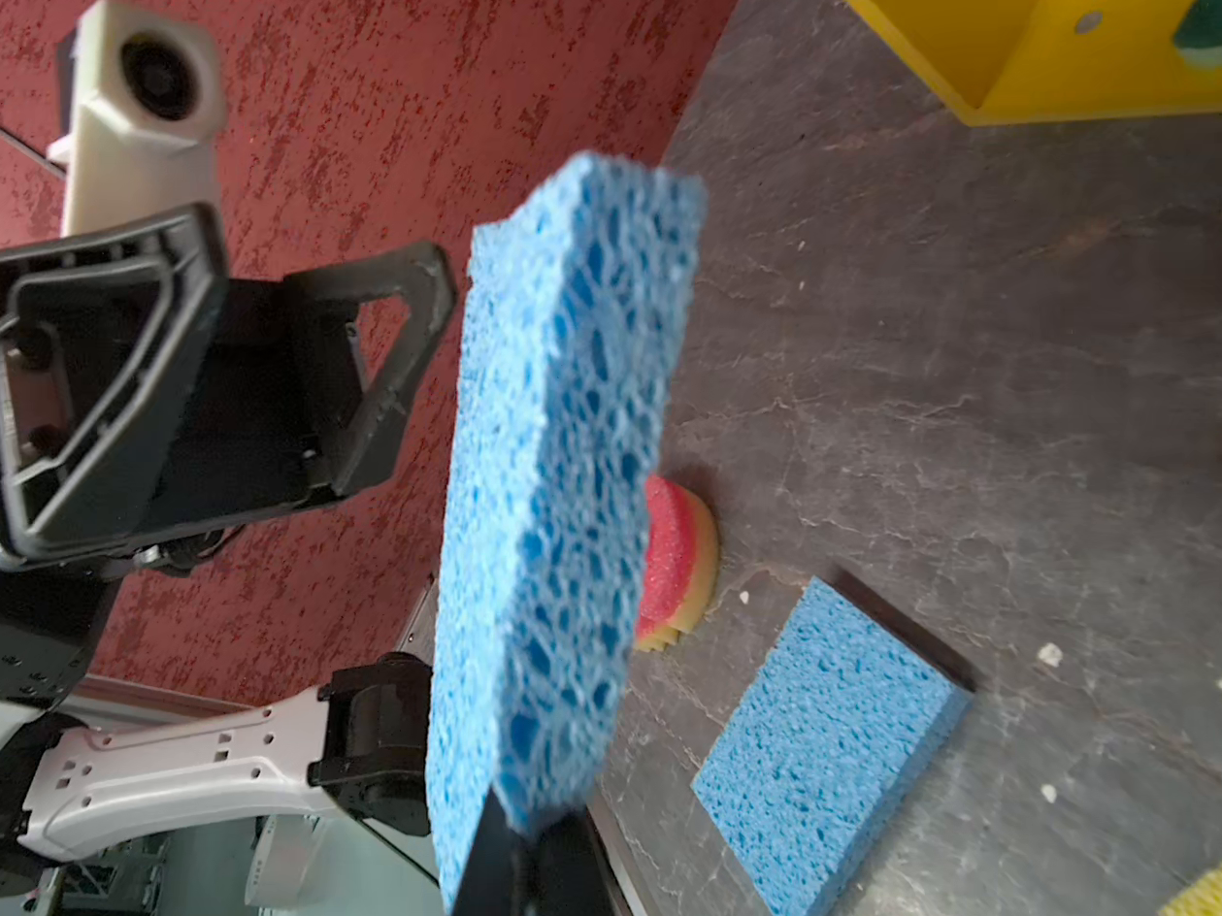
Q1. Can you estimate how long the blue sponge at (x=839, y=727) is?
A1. around 11.8 cm

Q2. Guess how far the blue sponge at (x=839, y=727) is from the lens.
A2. around 27.8 cm

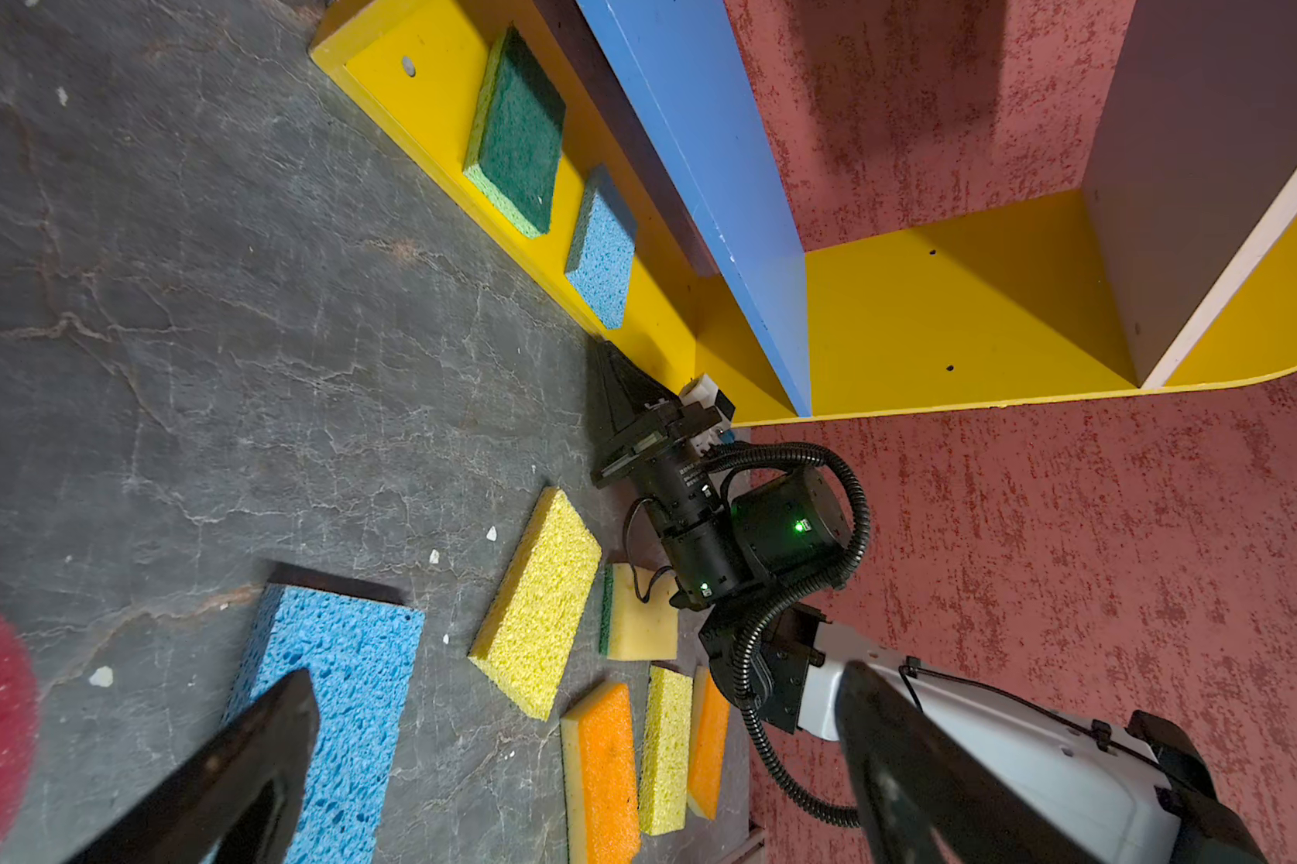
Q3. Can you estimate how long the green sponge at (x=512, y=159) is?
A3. around 11.7 cm

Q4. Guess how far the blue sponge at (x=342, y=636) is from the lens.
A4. around 22.7 cm

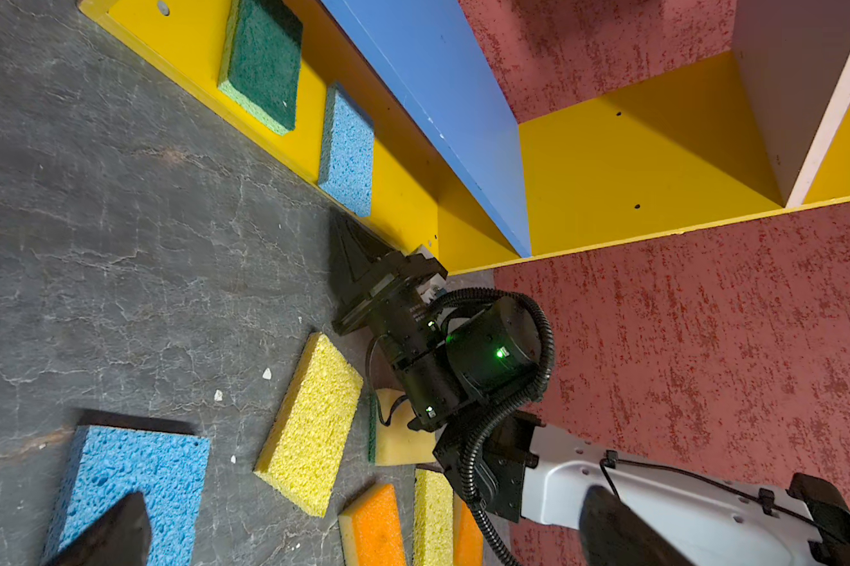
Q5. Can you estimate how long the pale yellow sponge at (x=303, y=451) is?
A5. around 11.9 cm

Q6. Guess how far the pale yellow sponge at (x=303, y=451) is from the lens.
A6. around 34.4 cm

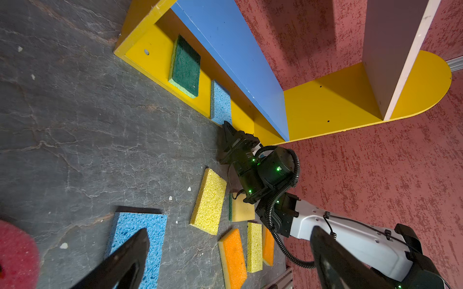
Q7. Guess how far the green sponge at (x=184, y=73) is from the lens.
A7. around 35.2 cm

